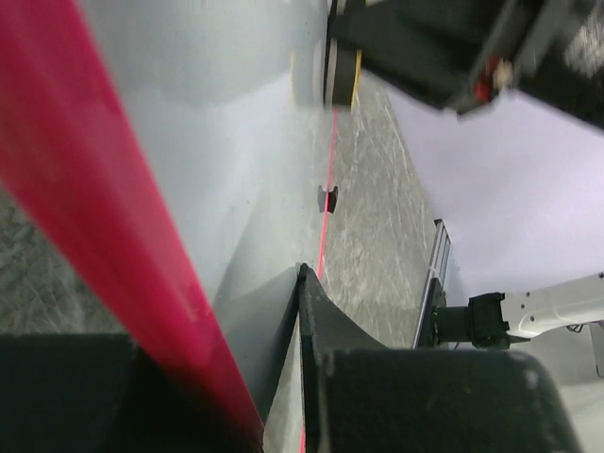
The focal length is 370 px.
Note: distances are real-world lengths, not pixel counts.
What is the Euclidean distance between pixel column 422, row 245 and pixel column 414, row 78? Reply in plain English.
They're about 54.6 centimeters apart.
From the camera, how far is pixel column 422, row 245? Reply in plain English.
Somewhere near 72.4 centimeters.
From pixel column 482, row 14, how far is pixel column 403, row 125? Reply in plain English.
~60.6 centimeters
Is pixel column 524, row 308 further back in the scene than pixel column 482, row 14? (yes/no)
Yes
